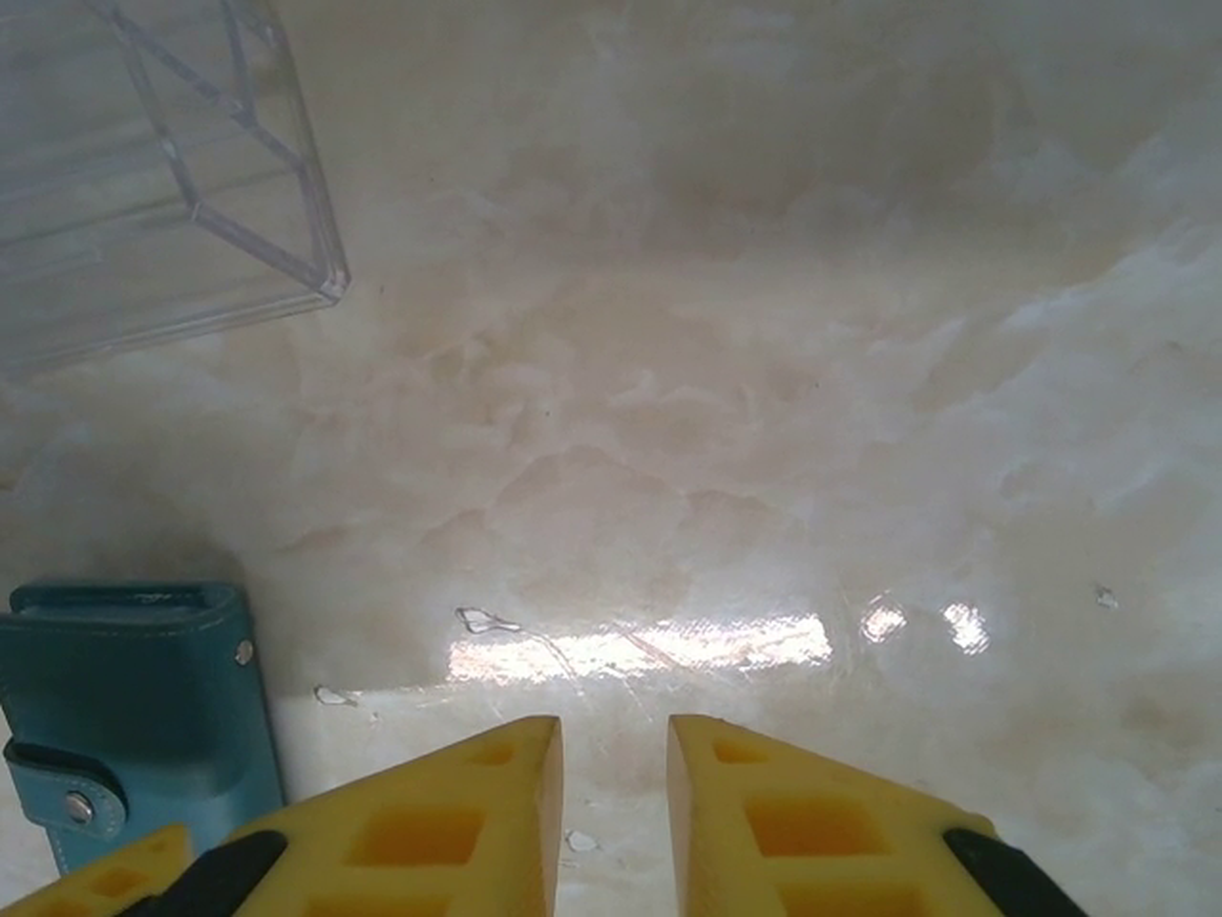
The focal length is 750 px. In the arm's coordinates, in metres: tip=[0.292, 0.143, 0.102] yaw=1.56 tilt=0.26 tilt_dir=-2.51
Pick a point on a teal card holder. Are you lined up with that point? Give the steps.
Teal card holder: pixel (134, 705)
Spot straight below the gripper: (673, 518)
Gap right in the image ≈ -0.136 m
Gap up in the image ≈ -0.048 m
Image right, in the arm's axes = (cos(yaw), sin(yaw)) = (cos(1.56), sin(1.56)) = (0.011, 1.000)
Image up, in the arm's axes = (-sin(yaw), cos(yaw)) = (-1.000, 0.011)
Move = gap right × image right + gap up × image up = -0.136 × (0.011, 1.000) + (-0.048) × (-1.000, 0.011) = (0.047, -0.137) m
New position = tip + move = (0.292, 0.143) + (0.047, -0.137) = (0.339, 0.006) m
Distance to move = √(0.047² + (-0.137)²) = 0.145 m
Lined up (within 0.02 m)? 0.145 ≥ 0.02, so no
